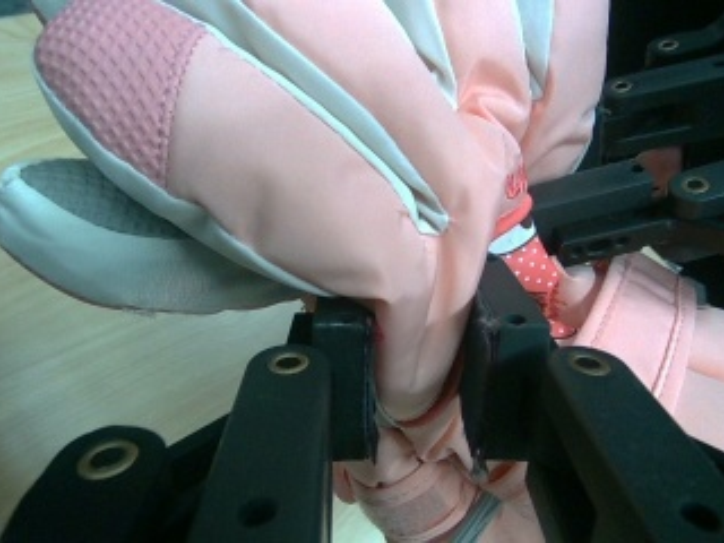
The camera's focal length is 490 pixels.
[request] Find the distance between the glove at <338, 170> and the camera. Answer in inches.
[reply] Roughly 2.9 in.
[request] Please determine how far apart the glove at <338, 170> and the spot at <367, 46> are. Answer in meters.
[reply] Roughly 0.019 m.
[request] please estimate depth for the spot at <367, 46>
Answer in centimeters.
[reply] Roughly 7.2 cm.
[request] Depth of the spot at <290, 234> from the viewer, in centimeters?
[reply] Roughly 7.6 cm.
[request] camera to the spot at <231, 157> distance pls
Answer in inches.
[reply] Roughly 2.8 in.
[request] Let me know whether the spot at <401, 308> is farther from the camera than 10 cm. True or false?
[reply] False.
